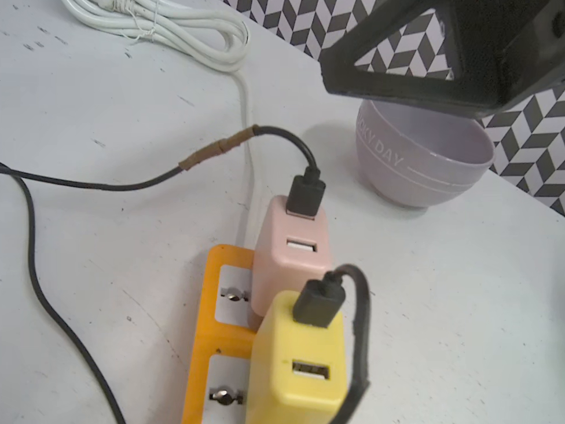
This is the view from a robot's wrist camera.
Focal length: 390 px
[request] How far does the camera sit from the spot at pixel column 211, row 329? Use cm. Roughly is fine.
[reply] 17cm
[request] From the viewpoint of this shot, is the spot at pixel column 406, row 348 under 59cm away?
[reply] Yes
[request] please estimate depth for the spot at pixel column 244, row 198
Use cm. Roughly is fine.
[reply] 28cm
